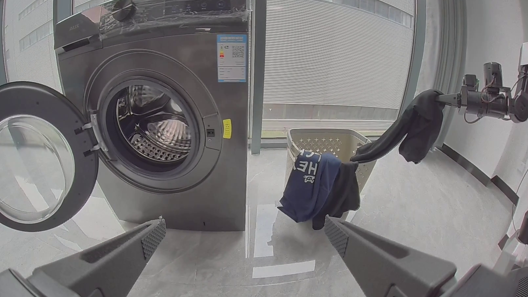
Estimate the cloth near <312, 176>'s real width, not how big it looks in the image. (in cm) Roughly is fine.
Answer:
To fit around the cloth near <312, 176>, the fingers should spread 15 centimetres.
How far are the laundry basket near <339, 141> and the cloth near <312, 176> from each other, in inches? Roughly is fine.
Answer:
The direct distance between the laundry basket near <339, 141> and the cloth near <312, 176> works out to 15 inches.
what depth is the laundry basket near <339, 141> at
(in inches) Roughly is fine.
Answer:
The laundry basket near <339, 141> is at a depth of 32 inches.
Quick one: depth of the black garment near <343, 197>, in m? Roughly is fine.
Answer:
The z-distance from the camera to the black garment near <343, 197> is 0.58 metres.
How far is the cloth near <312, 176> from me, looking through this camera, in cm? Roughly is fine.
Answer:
The z-distance from the camera to the cloth near <312, 176> is 55 centimetres.
